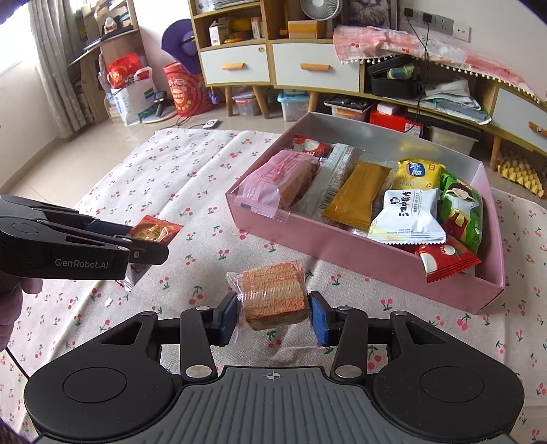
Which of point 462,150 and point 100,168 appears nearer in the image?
point 462,150

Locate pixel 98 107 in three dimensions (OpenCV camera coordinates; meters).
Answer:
(-1.591, -1.159, 1.684)

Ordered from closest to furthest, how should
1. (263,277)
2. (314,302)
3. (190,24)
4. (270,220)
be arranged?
(314,302) < (263,277) < (270,220) < (190,24)

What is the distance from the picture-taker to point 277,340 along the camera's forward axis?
7.01 inches

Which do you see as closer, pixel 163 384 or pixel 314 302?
pixel 163 384

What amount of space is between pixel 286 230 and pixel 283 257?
25 mm

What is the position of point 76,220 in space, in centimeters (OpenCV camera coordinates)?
(-16.8, -1.2, 16.8)

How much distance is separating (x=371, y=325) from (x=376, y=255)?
10.7 cm

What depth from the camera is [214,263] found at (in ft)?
0.749

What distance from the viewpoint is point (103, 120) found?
1.770 meters

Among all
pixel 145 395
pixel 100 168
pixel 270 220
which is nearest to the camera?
pixel 145 395

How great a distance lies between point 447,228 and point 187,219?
26.4 cm

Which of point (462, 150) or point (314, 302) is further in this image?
point (462, 150)

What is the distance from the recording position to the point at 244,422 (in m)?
0.040

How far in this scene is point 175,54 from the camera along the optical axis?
100.9 cm

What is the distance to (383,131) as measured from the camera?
0.947 ft

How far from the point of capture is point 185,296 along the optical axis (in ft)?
0.682

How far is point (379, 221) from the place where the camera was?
197 millimetres

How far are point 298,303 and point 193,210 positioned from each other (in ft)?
0.650

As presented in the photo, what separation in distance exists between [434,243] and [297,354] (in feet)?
0.417

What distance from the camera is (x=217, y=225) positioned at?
259 millimetres

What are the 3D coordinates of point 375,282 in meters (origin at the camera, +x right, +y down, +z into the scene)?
(0.086, 0.040, 0.202)

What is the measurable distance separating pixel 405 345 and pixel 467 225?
179 millimetres
